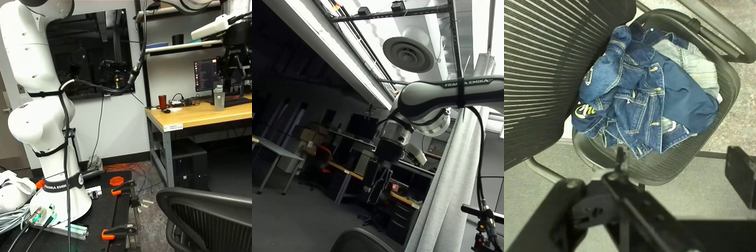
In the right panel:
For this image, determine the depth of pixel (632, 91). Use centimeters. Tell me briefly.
The estimated depth of pixel (632, 91) from the camera is 70.0cm.

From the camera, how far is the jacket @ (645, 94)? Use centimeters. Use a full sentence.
From where the picture was taken, the jacket @ (645, 94) is about 70.9cm away.

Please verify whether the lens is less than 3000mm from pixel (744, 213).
yes

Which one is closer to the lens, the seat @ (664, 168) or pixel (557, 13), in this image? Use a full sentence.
In this photo, of the seat @ (664, 168) and pixel (557, 13), the one closer to the camera is pixel (557, 13).

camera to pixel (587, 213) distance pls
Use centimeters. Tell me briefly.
Pixel (587, 213) has a depth from the camera of 11.5cm.

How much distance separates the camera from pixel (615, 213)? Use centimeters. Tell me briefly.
The z-distance from the camera to pixel (615, 213) is 10.6cm.

